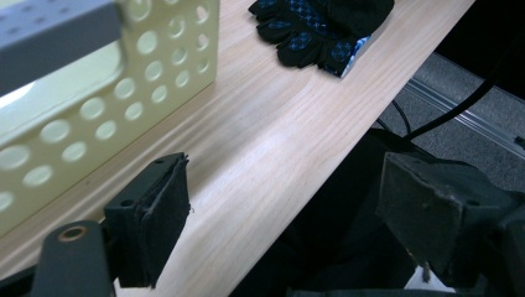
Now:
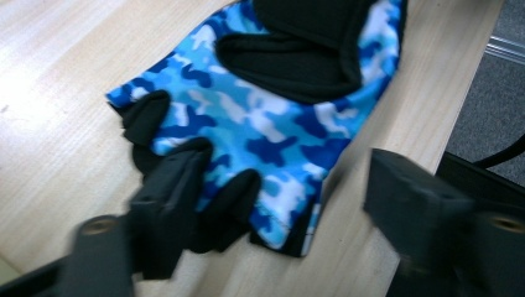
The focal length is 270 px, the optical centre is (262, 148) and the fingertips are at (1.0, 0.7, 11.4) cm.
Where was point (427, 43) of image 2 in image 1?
[408, 16]
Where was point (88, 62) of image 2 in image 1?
out of view
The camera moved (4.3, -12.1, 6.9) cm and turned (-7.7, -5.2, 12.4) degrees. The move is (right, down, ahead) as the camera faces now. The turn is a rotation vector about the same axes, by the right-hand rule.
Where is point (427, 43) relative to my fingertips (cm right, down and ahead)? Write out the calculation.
Match in image 1: (408, 16)
Lens distortion: small
Corrected for the turn = (408, 16) rotated by (7.7, 5.2, -12.4) degrees = (415, -78)
Parallax in y = -78 − 43 = -121 px
Pixels from centre = -78 − 148 = -226 px
Depth = (focal length × move down − pixels from centre × move ahead) / parallax = (270 × (-12.1) − (-226) × 6.9) / (-121) = (-3267 − (-1559.4)) / (-121) = -1707.6 / (-121) = 14.1 cm
Right of the camera = (x − centre x) × depth / focal length = (427 − 262) × 14.1 / 270 = 8.6 cm
Down from the camera = (y − centre y) × depth / focal length = (43 − 148) × 14.1 / 270 = -5.5 cm
Offset = (right, down, depth) − fingertips = (8.6, -5.5, 14.1) − (1.0, 0.7, 11.4) = (7.6, -6.2, 2.7) cm
Would the fingertips close on that exact spot? no
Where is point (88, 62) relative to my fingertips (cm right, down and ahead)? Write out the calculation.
Match in image 1: out of view, so can't triangulate
Depth ≈ 14.3 cm
Right of the camera = (x − centre x) × depth / focal length = (88 − 262) × 14.3 / 270 = -9.2 cm
Down from the camera = (y − centre y) × depth / focal length = (62 − 148) × 14.3 / 270 = -4.6 cm
Offset = (right, down, depth) − fingertips = (-9.2, -4.6, 14.3) − (1.0, 0.7, 11.4) = (-10.2, -5.3, 2.9) cm
Would the fingertips close on that exact spot? no
